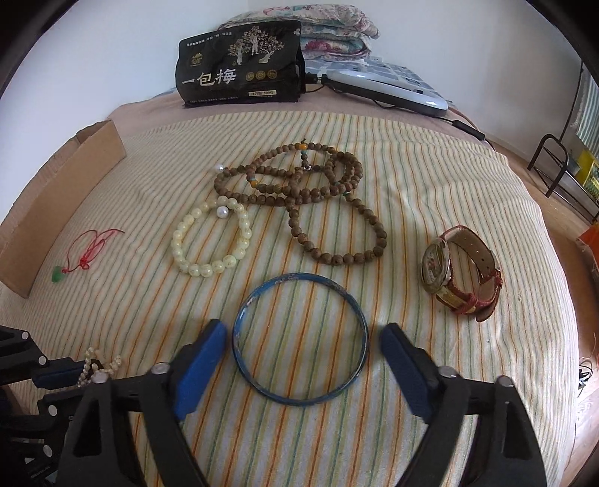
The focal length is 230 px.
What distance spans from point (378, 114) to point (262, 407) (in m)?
0.364

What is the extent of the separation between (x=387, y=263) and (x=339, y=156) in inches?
4.18

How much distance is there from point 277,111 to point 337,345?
28.6cm

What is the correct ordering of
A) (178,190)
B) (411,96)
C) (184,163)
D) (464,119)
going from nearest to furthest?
(178,190), (184,163), (411,96), (464,119)

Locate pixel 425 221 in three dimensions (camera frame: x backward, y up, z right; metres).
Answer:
(-0.151, 0.028, 0.091)

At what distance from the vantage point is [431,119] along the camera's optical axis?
0.293 metres

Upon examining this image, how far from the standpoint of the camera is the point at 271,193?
160 mm

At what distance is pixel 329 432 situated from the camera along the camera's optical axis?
0.275ft

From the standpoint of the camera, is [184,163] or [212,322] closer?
[212,322]

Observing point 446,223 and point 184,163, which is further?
point 184,163

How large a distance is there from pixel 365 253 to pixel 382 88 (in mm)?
319

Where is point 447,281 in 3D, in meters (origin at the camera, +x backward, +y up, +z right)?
(-0.106, -0.011, 0.078)

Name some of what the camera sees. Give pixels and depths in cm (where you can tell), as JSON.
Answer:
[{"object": "cream bead bracelet", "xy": [212, 240]}, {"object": "blue bangle", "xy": [300, 337]}, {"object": "black printed bag", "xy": [240, 64]}, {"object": "long brown bead string", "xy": [311, 195]}, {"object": "red strap", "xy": [461, 277], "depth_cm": 12.7}]

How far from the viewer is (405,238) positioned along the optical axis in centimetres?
14.3

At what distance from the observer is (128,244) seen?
14.3 cm

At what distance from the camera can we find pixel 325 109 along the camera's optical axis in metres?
0.284

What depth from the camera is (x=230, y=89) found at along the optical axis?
0.295m

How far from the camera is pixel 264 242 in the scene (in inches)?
5.61
